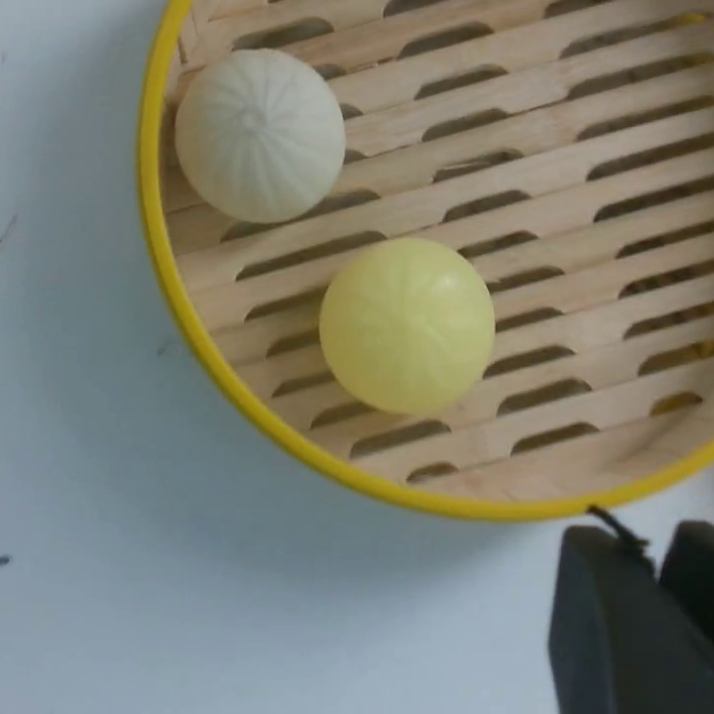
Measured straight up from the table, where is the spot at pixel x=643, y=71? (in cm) ~2.6 centimeters
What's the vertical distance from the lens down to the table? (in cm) ~32.7 centimeters
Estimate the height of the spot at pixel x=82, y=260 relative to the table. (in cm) ~0.0 centimeters
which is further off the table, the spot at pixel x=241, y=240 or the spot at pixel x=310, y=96 the spot at pixel x=310, y=96
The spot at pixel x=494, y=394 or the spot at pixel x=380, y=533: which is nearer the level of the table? the spot at pixel x=380, y=533
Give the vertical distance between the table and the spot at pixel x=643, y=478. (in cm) ~5.3 centimeters
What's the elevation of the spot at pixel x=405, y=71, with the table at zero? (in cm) ~2.7 centimeters
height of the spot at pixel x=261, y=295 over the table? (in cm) ~2.6 centimeters
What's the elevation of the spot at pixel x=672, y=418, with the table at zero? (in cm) ~2.7 centimeters
